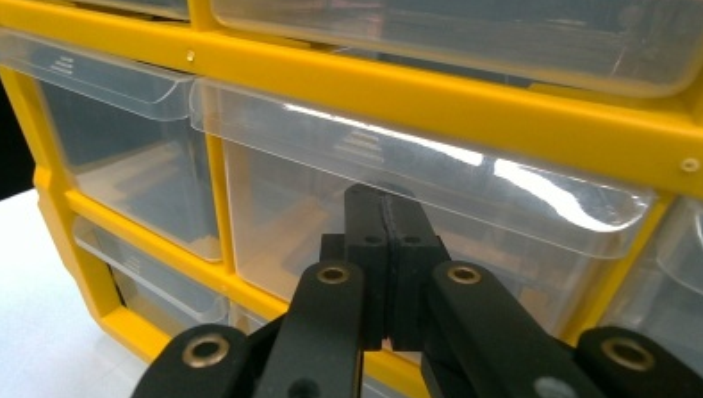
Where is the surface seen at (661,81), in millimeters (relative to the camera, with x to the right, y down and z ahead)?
(56, -21, 70)

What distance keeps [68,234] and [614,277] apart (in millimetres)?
256

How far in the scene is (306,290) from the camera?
0.070 metres

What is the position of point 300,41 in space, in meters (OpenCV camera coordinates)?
(-0.014, -0.042, 0.104)

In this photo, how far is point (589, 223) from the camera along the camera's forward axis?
0.080 metres

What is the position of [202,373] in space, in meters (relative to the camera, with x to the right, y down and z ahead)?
(-0.021, 0.024, 0.053)

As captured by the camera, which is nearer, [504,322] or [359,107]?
[504,322]

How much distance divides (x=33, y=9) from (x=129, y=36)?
0.057 m

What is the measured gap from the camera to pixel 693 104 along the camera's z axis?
0.069 meters

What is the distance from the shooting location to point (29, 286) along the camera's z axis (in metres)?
0.304

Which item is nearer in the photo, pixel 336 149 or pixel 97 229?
pixel 336 149

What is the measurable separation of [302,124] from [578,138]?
0.209ft

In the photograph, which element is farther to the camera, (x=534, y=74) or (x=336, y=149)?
(x=336, y=149)

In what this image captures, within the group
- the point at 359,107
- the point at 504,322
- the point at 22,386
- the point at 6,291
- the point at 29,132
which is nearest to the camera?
the point at 504,322

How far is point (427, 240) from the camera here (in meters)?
0.084

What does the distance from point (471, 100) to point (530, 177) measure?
2.0cm

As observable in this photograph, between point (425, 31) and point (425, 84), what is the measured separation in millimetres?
12

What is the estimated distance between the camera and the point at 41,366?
0.811 ft

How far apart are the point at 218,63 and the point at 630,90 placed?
9.9cm

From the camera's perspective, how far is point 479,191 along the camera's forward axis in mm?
89

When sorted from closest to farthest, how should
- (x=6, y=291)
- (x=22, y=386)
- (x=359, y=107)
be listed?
(x=359, y=107), (x=22, y=386), (x=6, y=291)

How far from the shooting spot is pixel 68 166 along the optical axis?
19.9cm

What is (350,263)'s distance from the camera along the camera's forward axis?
78 mm
